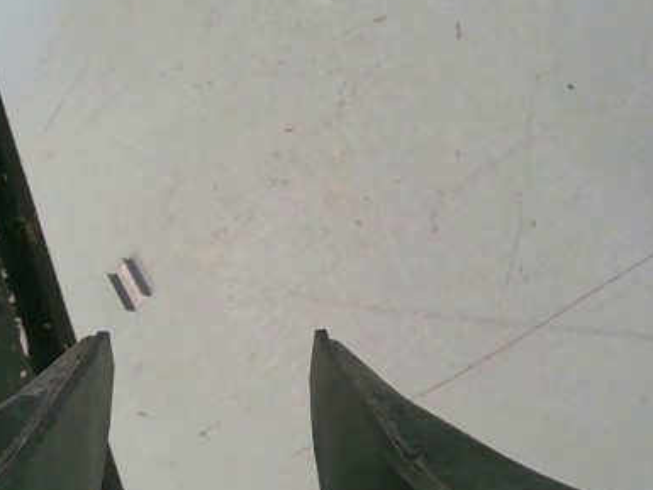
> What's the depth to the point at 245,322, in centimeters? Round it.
34 cm
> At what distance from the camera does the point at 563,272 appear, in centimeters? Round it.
28 cm
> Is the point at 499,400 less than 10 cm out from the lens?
No
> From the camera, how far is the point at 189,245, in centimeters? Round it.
36 cm
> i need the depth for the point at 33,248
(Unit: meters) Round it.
0.42 m
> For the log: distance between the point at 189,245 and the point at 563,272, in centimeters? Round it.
17 cm
